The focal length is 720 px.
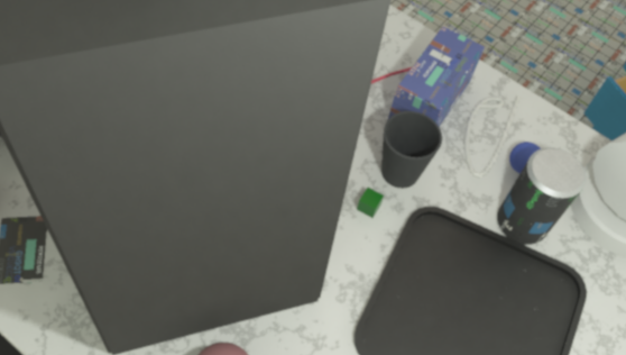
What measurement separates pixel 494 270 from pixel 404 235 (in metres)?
0.115

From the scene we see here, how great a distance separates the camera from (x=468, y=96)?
101.4cm

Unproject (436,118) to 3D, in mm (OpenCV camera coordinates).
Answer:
(156, -74, 918)

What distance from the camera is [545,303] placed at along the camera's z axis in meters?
0.851

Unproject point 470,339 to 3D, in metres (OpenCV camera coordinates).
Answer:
(0.179, 0.184, 0.819)

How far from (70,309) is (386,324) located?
0.357 m

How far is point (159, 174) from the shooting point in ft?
1.691

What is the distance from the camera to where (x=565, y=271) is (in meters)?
0.870

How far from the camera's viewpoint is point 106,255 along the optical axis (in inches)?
23.19

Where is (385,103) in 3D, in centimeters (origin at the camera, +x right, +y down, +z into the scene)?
(9.9, -10.0, 99.4)

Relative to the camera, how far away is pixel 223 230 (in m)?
0.616

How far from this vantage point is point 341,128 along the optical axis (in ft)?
1.770

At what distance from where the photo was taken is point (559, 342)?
82.7 cm

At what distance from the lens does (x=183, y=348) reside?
78.8cm

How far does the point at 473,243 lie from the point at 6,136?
0.600m
